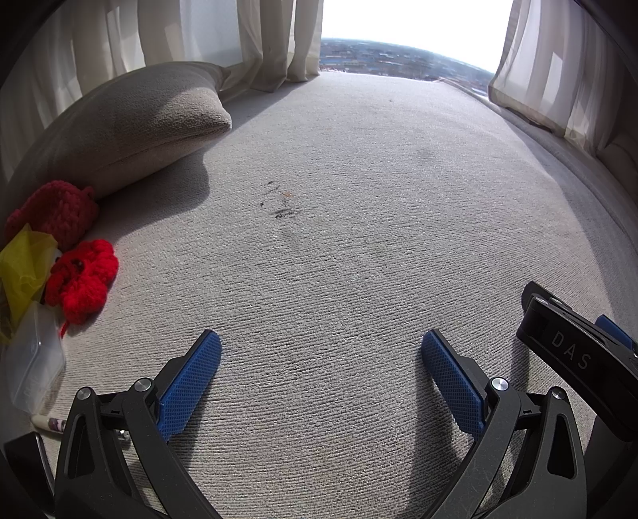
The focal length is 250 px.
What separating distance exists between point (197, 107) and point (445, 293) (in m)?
0.235

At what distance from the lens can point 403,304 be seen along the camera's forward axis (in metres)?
0.134

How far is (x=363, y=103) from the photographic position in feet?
1.124

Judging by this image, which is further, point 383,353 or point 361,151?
point 361,151

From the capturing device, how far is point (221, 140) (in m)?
0.255

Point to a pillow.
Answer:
(119,127)

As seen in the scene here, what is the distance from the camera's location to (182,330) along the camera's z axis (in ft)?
0.392

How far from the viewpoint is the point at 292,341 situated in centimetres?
12.0

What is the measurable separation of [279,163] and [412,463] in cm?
25.0

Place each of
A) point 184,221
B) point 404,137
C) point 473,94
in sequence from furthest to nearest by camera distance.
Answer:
point 473,94
point 404,137
point 184,221

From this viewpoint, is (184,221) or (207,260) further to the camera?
(184,221)

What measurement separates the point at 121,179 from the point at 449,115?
1.637 feet

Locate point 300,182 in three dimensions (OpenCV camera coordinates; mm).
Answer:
(-17, -70, 199)

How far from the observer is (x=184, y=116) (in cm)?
15.0

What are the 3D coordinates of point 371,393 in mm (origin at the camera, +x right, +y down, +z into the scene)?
(24, 61, 104)

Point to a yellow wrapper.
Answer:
(22, 272)

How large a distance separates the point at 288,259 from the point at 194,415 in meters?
0.106

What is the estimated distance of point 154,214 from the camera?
0.576 ft

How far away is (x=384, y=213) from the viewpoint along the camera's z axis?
0.584 ft
